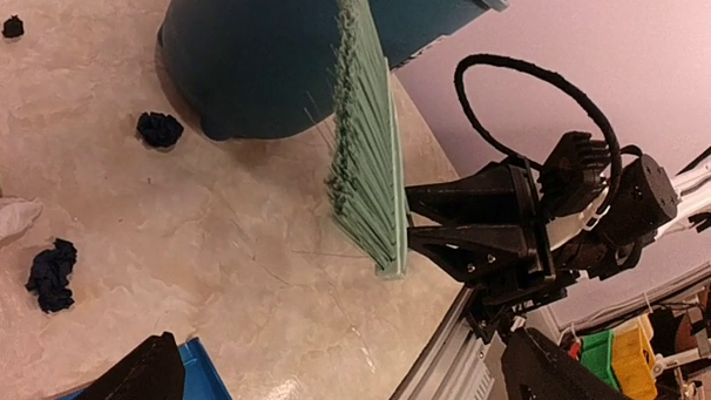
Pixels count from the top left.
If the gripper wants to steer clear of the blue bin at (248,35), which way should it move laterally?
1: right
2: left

1: right

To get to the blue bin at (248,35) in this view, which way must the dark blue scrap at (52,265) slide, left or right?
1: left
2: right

2: right

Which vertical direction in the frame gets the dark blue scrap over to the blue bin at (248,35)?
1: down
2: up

2: up

